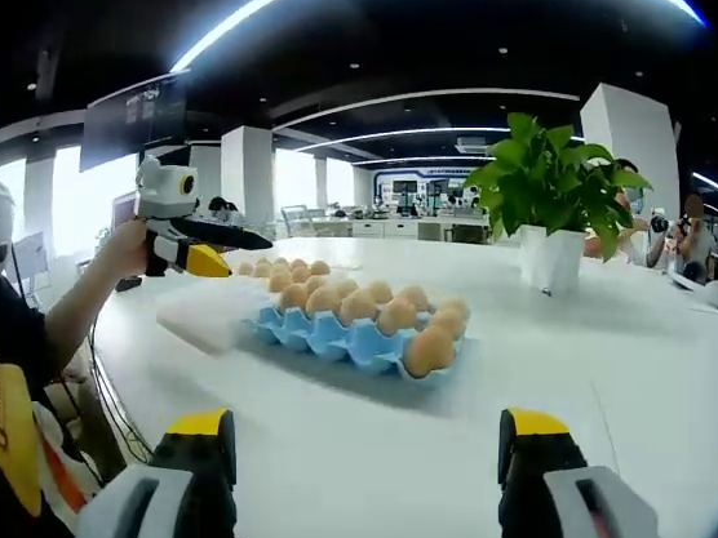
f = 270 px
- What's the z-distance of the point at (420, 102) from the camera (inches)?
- The camera is 140.7 in from the point at (420, 102).
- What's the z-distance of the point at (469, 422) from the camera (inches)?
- The camera is 6.7 in from the point at (469, 422).
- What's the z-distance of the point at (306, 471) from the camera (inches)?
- The camera is 5.3 in from the point at (306, 471).
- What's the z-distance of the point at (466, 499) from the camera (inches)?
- The camera is 4.1 in from the point at (466, 499).
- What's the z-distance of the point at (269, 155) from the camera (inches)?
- The camera is 175.2 in from the point at (269, 155).
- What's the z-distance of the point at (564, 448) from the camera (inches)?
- The camera is 2.2 in from the point at (564, 448).
